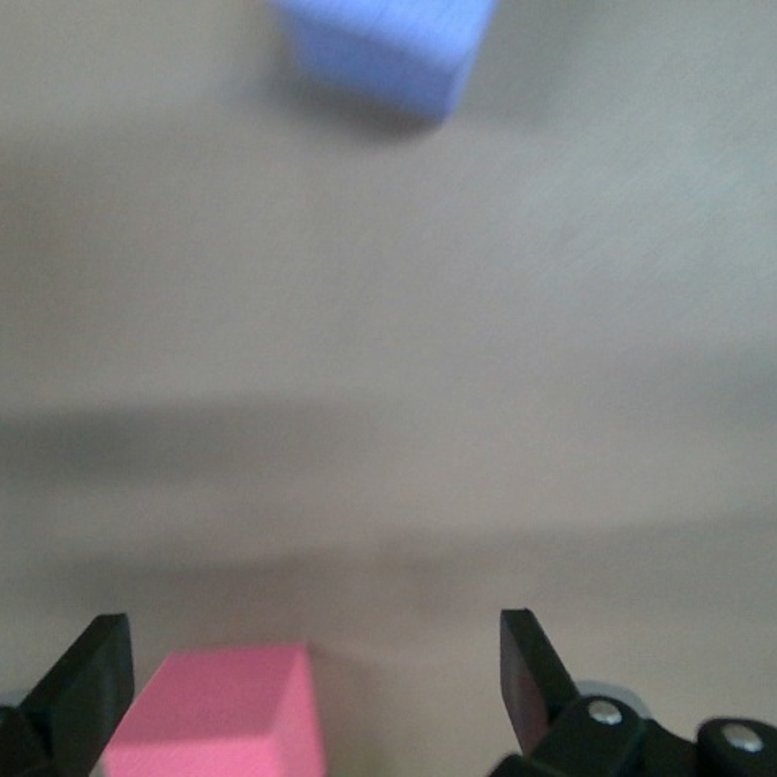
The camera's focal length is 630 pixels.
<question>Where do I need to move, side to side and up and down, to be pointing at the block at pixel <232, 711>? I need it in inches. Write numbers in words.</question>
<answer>One inch left, then two inches down</answer>
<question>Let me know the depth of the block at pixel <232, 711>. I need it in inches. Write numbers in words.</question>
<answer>Eight inches</answer>
